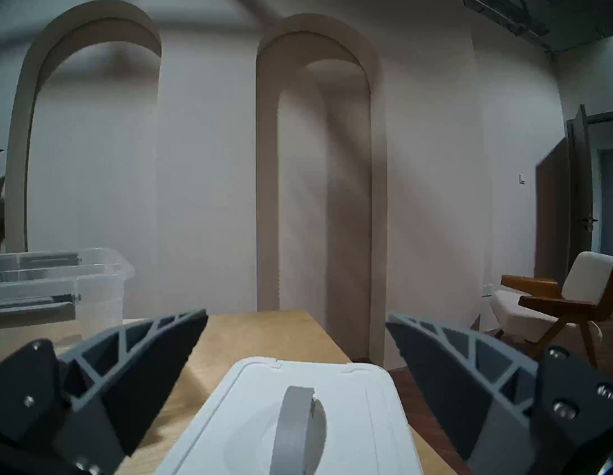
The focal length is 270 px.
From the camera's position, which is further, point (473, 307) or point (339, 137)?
point (473, 307)

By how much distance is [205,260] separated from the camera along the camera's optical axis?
4.420ft

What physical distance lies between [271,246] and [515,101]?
8.695 ft

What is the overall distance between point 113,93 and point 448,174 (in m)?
2.091

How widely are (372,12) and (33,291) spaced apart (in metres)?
2.131

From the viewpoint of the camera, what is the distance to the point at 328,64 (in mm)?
1681

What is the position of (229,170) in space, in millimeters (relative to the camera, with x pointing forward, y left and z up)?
(1355, 391, 340)

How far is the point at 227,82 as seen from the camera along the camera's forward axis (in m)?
1.326

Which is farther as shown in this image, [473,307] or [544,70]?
[544,70]

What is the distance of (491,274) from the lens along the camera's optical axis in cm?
221.3

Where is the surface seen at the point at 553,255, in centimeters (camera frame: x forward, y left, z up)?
(252.1, -259.3, -19.2)

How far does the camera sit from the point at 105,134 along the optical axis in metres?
1.308

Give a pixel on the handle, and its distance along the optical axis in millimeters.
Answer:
[292, 437], 195 millimeters

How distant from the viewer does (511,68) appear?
2.250 meters

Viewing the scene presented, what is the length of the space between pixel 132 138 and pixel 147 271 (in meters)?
0.731

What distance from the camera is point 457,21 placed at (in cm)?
177.3

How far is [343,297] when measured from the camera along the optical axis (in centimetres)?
179.7

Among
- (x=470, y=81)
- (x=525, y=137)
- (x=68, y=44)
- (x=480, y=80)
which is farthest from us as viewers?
(x=525, y=137)
